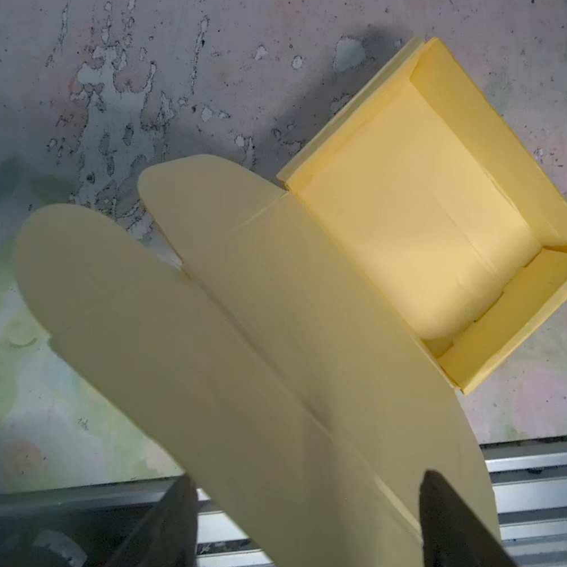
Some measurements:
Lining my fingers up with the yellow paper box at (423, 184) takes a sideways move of 8.0 cm right.
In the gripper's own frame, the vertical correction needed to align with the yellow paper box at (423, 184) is 2.3 cm up.
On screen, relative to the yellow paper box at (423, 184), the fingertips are lower.
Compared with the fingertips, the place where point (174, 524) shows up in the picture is lower.
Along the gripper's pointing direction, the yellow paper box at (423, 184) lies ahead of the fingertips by 18.1 cm.
